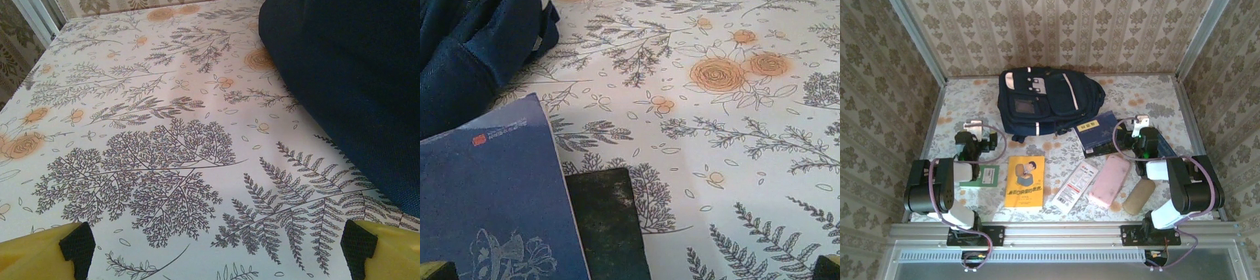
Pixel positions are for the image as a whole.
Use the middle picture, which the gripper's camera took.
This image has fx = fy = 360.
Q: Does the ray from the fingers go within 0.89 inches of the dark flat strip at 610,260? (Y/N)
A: N
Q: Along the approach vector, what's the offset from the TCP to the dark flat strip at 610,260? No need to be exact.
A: ~2 inches
